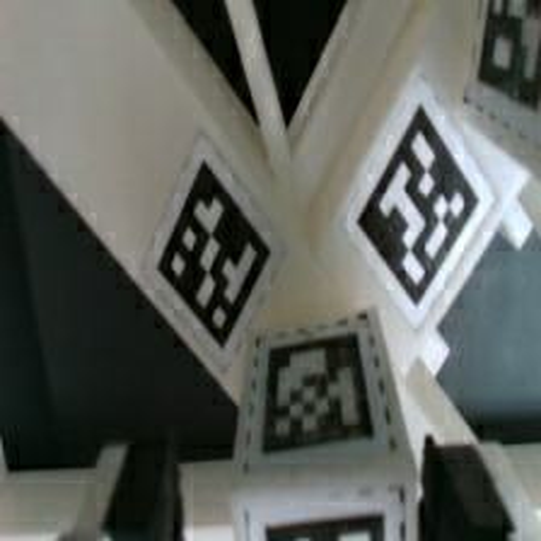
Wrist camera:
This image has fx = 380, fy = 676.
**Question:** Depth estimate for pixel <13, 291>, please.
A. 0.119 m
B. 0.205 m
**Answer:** B

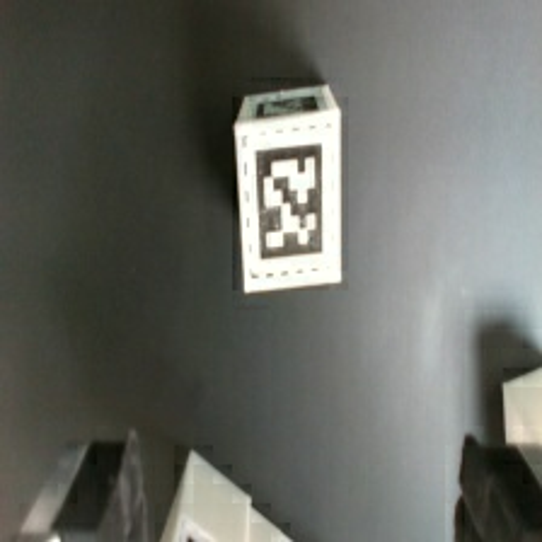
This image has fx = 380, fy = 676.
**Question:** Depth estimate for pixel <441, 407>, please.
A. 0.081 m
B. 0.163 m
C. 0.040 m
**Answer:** B

